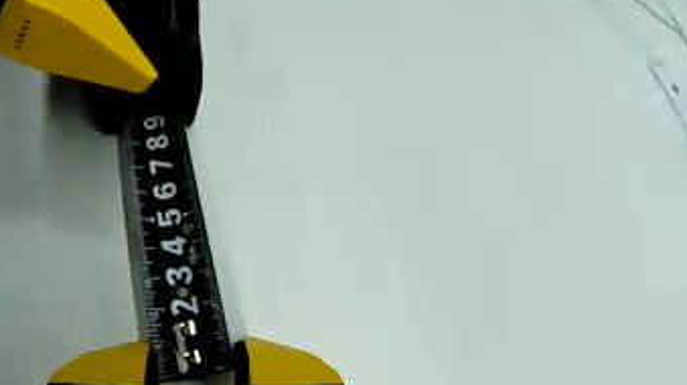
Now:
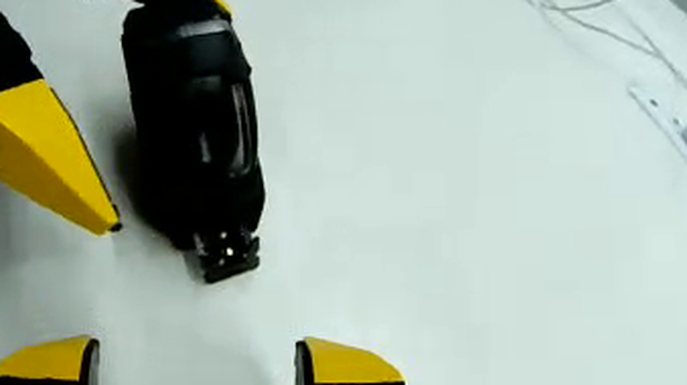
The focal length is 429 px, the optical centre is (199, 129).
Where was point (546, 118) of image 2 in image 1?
[554, 68]
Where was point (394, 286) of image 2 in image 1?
[334, 215]
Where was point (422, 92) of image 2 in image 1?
[415, 8]
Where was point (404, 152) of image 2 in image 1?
[379, 67]
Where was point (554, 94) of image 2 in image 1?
[568, 46]
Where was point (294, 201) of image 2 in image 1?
[239, 99]
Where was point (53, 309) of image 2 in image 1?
out of view
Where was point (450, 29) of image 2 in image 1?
out of view
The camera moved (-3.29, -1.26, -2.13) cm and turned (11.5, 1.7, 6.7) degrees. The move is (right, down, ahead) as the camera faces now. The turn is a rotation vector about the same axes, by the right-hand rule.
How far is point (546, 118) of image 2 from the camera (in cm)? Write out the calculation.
Same point in image 1: (554, 68)
Lens distortion: too large to triangulate
Depth by eye ≈ 20.9 cm
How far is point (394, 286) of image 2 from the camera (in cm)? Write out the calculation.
Same point in image 1: (334, 215)
Lens distortion: too large to triangulate
Depth by eye ≈ 15.6 cm
